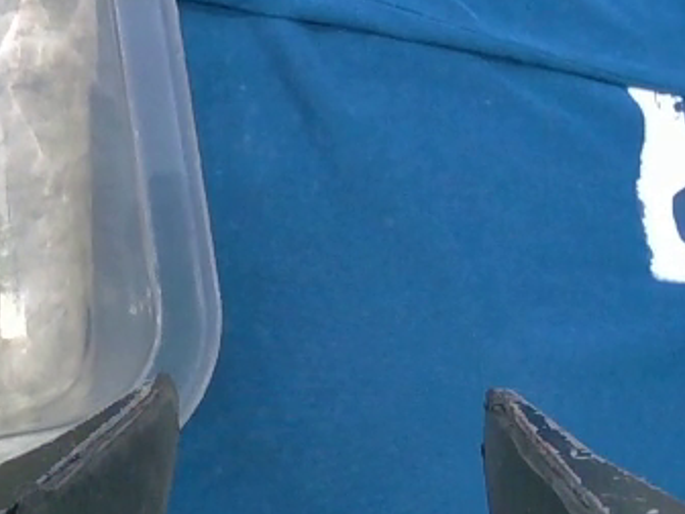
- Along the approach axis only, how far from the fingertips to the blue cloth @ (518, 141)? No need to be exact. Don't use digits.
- eight inches
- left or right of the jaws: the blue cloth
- right
